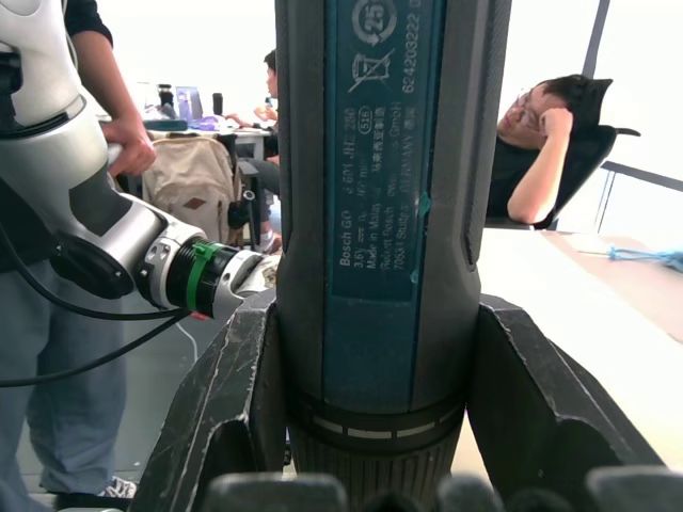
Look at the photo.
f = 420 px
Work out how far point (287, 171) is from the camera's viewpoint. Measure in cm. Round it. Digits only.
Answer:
7
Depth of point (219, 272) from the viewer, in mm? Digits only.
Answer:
306
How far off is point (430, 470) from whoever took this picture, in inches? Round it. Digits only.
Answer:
3
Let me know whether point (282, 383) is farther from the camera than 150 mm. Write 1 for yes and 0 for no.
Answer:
0
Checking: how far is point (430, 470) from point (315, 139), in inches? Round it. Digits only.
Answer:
3
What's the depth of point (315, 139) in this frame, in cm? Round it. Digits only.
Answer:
6
